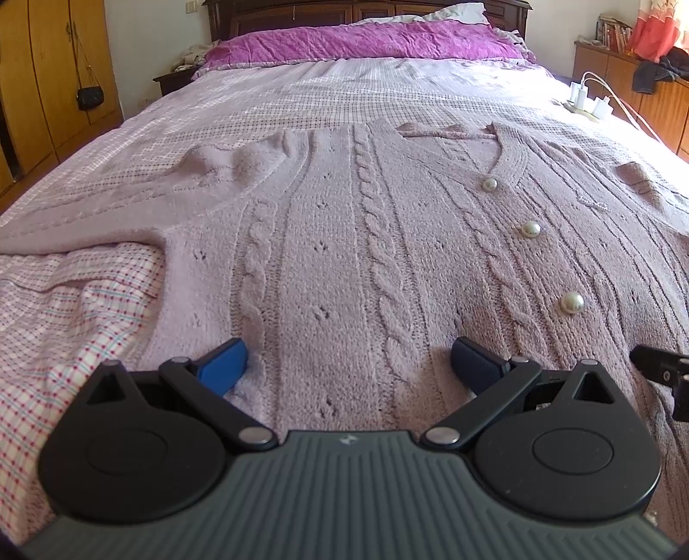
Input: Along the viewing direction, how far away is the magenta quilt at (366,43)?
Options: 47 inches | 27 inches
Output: 47 inches
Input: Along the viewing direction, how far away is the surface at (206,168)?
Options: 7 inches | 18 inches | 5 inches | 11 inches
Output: 11 inches
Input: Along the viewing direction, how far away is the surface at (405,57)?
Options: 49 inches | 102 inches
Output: 49 inches
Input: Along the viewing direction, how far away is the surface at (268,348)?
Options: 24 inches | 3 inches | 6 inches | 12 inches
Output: 6 inches
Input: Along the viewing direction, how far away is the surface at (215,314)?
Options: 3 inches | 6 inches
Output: 6 inches
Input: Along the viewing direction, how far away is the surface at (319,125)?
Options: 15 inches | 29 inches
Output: 15 inches
